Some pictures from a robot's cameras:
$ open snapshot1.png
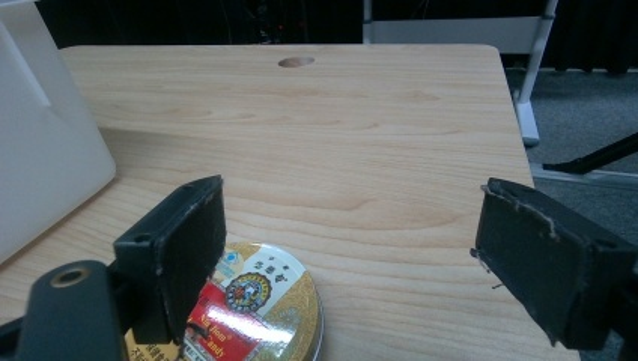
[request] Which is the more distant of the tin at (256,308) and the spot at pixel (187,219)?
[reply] tin at (256,308)
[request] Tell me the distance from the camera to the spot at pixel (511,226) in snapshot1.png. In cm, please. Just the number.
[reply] 8.2
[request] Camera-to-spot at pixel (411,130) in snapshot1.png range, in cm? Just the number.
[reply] 26.2
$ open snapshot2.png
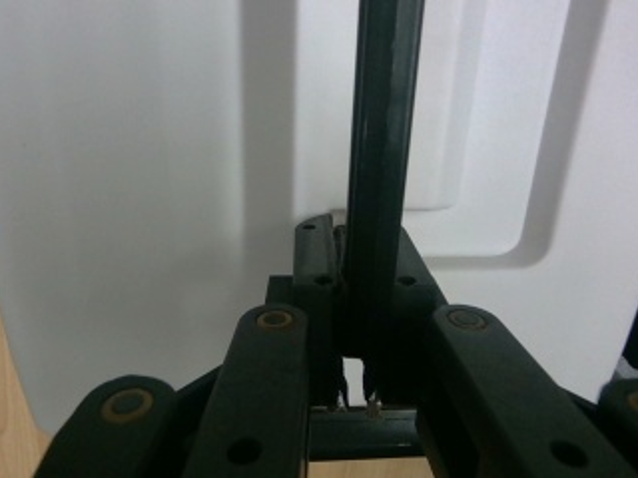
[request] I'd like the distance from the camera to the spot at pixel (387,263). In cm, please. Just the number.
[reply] 8.0
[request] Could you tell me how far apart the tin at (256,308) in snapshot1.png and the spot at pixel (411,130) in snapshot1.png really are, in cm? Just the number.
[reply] 19.3
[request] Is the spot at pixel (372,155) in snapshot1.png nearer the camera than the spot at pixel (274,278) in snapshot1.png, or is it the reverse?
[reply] spot at pixel (274,278) in snapshot1.png
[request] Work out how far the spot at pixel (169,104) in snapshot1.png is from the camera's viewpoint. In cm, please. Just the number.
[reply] 35.4
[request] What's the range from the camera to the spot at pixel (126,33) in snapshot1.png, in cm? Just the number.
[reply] 186.0
